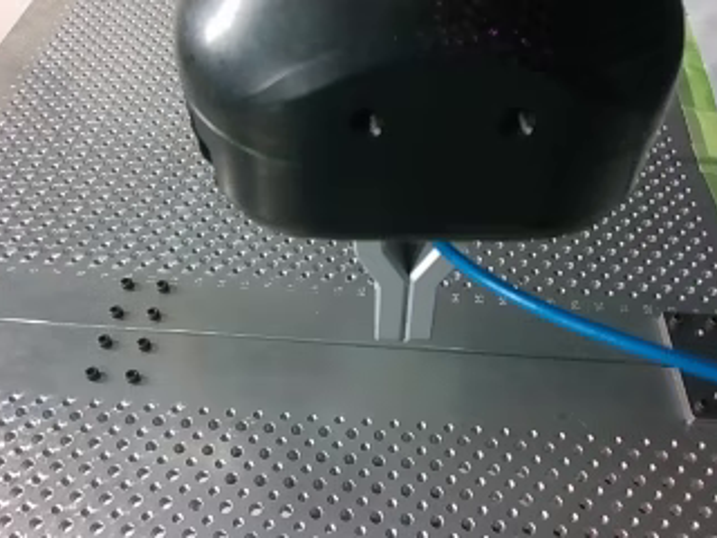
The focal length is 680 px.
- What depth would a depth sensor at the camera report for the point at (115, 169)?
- 675 mm
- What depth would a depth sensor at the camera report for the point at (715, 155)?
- 714 mm
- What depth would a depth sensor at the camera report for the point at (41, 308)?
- 556 mm
